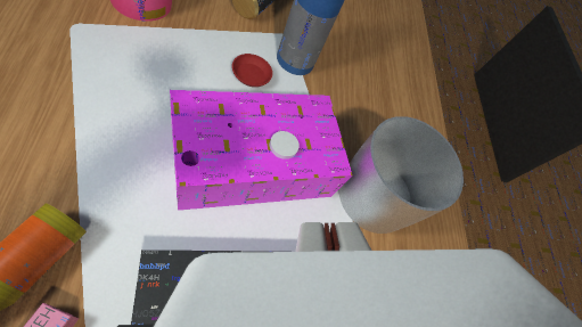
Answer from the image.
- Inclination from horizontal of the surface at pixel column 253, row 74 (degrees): 0
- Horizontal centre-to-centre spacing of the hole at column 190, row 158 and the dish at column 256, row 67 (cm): 20.9
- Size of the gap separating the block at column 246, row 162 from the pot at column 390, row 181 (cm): 0.7
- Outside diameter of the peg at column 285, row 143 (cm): 3.5
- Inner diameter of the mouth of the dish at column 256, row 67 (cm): 5.9
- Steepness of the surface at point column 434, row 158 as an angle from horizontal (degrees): 88
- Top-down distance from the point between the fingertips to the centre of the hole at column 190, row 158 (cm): 16.3
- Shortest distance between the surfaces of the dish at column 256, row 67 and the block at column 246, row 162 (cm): 5.7
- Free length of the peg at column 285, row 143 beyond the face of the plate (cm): 0.7
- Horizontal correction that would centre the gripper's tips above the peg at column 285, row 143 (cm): 18.7
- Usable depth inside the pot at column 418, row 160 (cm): 10.3
